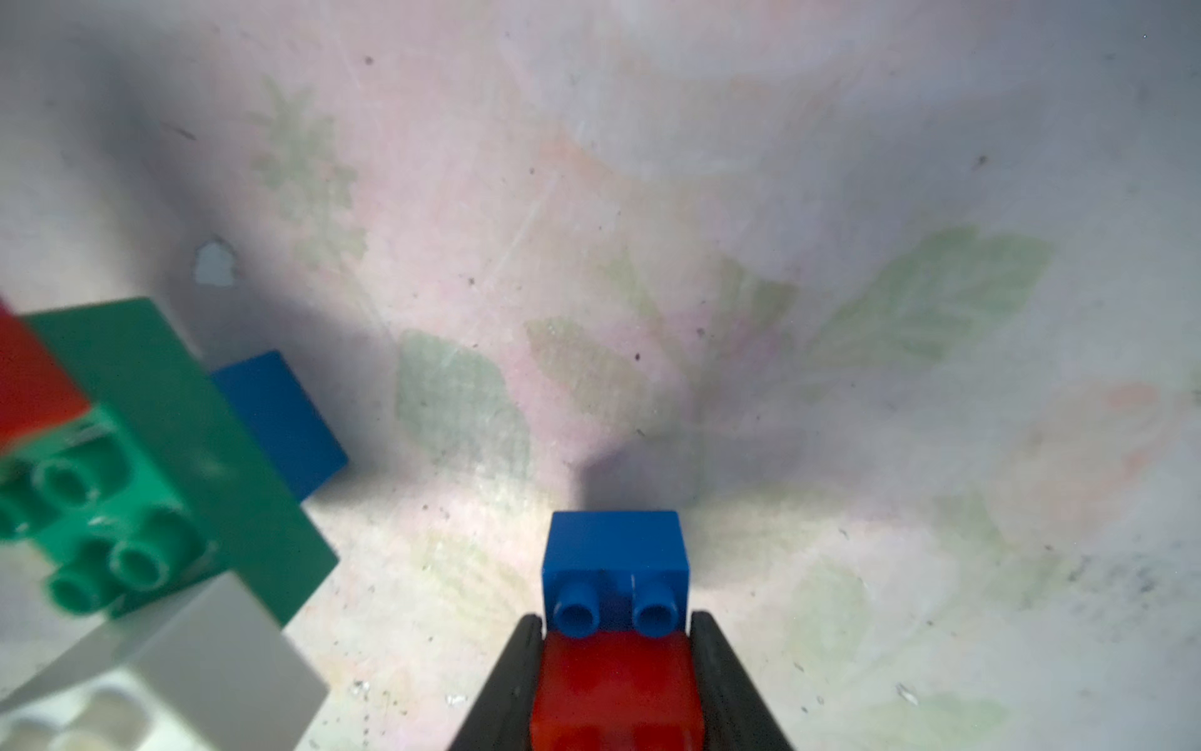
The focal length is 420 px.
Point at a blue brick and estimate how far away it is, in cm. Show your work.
Location: (615, 564)
Edge pixels: (542, 574), (689, 574)
Size in pixels = 689 - 542 = 147 px
Physical size ~ 3.1 cm
Distance from the camera = focal length * physical size / size in pixels = 420 * 3.1 / 147 = 8.9 cm
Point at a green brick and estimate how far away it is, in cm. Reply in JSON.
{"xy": [147, 494], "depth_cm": 7.4}
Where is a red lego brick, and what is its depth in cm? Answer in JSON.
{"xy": [619, 699], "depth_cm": 7.9}
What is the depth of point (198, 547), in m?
0.08
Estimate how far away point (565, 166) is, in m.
0.09
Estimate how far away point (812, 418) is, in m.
0.11
